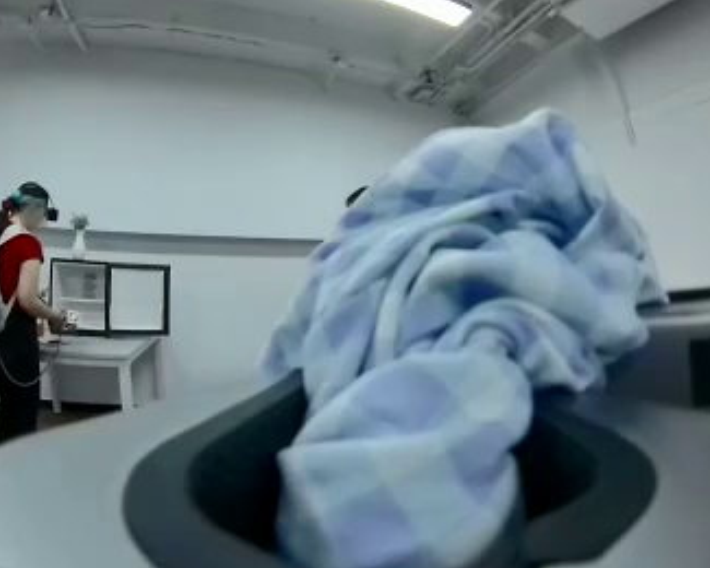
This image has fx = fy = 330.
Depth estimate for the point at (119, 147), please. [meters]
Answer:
2.17 m
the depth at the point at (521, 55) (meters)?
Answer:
2.41 m
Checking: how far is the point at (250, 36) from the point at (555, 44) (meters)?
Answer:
2.61 m
